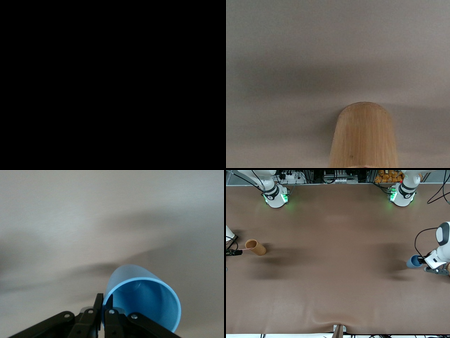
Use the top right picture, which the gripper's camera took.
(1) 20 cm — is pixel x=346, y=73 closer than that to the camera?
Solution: nope
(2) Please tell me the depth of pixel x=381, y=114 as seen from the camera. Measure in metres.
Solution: 0.358 m
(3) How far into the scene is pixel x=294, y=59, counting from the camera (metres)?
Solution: 0.360 m
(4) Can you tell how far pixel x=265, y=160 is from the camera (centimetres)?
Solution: 44.0 cm
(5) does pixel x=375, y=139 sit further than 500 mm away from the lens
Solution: nope
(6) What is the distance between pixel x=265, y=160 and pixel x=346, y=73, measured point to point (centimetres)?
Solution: 19.8 cm
